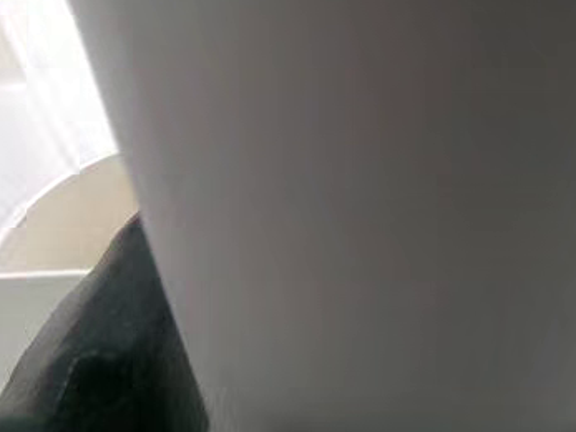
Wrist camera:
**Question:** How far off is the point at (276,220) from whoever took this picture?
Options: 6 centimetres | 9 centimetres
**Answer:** 6 centimetres

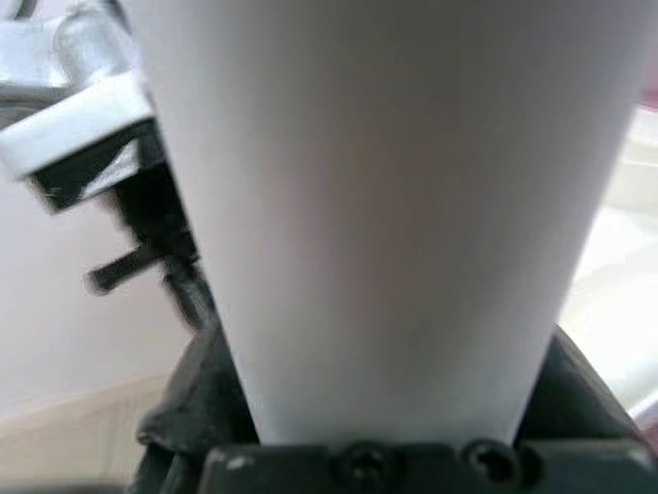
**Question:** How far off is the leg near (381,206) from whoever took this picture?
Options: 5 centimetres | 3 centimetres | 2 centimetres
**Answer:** 5 centimetres

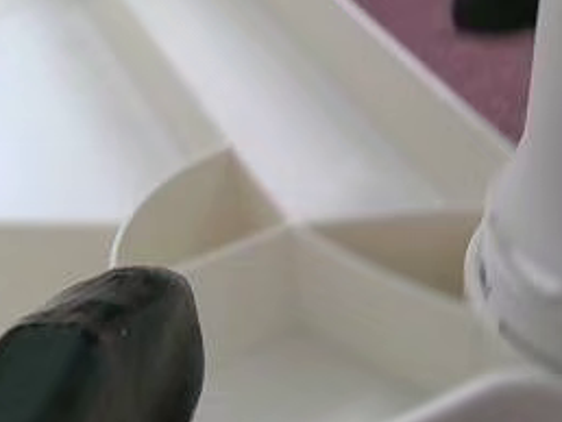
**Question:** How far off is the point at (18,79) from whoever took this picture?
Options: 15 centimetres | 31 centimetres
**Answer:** 31 centimetres

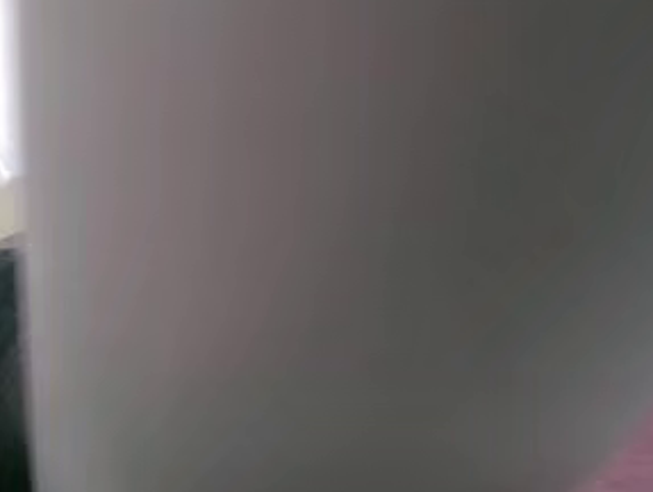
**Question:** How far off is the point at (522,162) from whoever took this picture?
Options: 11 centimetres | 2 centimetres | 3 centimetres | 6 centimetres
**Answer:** 6 centimetres

